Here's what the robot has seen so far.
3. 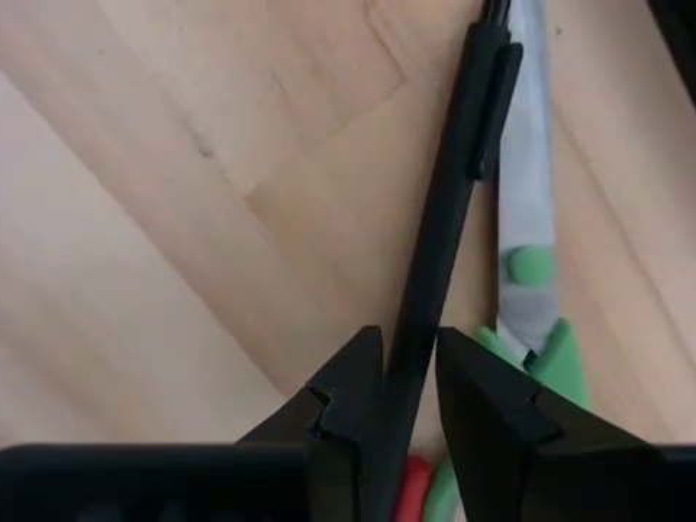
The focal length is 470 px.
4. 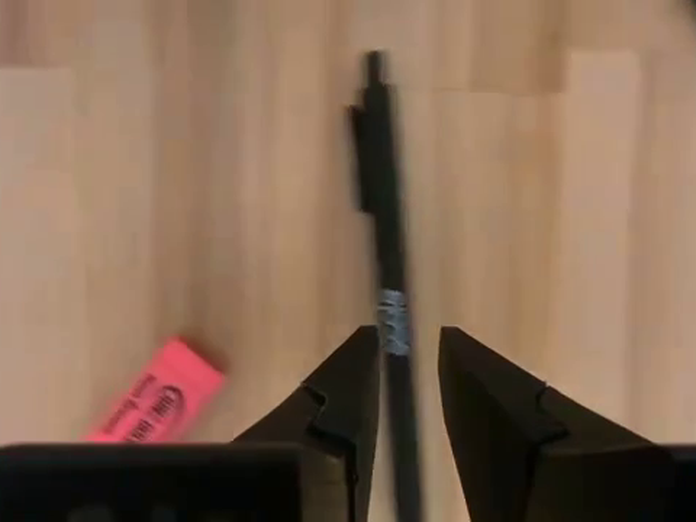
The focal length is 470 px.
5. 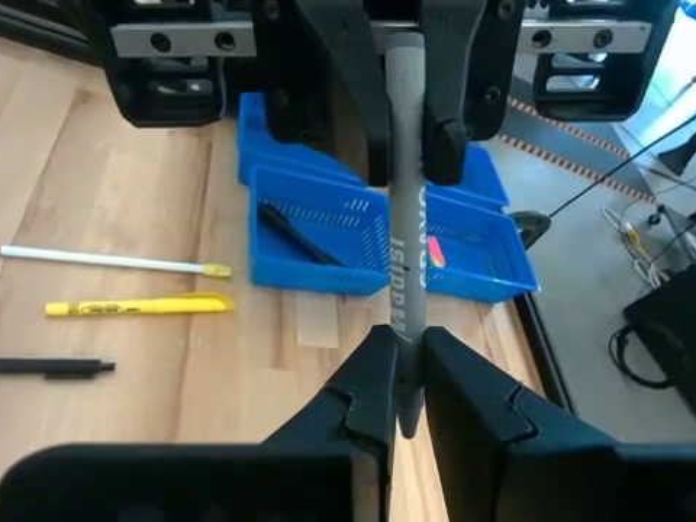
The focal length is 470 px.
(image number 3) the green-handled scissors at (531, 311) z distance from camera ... 114 mm.
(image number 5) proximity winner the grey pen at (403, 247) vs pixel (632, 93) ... The grey pen at (403, 247).
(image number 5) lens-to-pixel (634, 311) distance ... 2165 mm.
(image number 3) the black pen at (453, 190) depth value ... 106 mm.
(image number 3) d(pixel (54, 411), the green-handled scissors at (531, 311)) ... 114 mm.
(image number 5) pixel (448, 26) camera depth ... 113 mm.
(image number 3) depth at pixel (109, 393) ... 109 mm.
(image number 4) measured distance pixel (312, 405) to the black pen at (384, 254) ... 70 mm.
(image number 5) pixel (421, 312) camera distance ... 100 mm.
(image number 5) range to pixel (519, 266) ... 562 mm.
